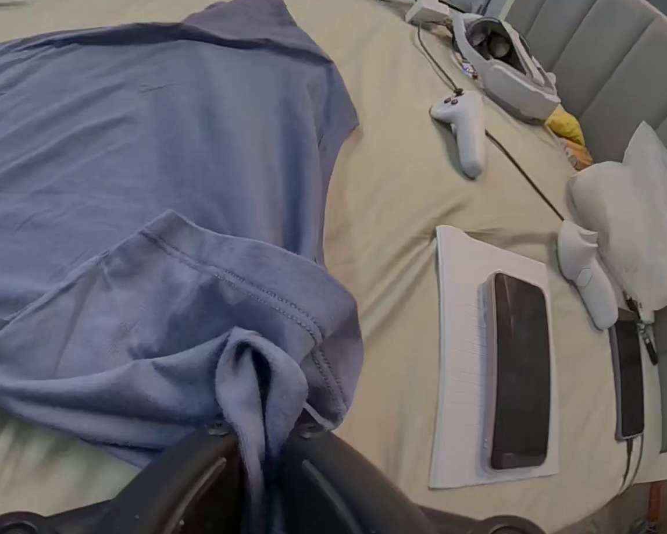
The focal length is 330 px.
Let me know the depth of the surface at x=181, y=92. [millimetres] 259 millimetres
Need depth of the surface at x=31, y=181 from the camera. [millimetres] 182 millimetres
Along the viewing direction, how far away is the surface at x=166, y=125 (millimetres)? 235 millimetres
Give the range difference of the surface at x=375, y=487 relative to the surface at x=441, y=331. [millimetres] -174 millimetres
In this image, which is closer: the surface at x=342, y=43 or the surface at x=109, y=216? the surface at x=109, y=216
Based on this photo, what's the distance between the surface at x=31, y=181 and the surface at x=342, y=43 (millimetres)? 431 millimetres
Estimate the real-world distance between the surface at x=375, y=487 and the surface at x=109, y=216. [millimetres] 217 millimetres
